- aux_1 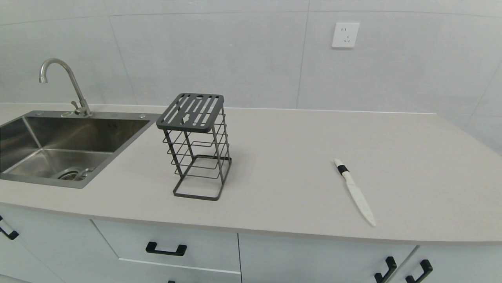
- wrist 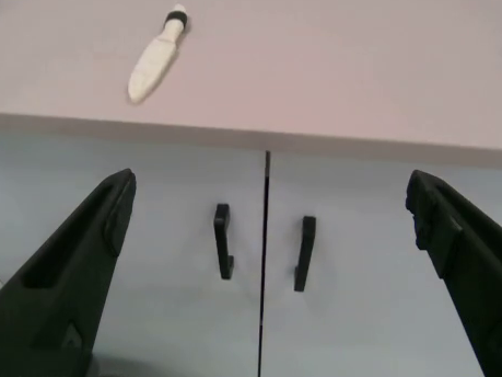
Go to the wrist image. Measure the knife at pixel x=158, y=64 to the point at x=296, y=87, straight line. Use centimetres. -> Approximately 12.4 centimetres.
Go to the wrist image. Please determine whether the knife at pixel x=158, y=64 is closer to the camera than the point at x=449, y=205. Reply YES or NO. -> NO.
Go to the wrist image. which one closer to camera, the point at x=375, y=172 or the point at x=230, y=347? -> That would be the point at x=375, y=172.
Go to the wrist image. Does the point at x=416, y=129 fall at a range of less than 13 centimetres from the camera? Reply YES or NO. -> NO.
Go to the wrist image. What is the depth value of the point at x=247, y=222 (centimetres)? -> 35.8 centimetres or so.
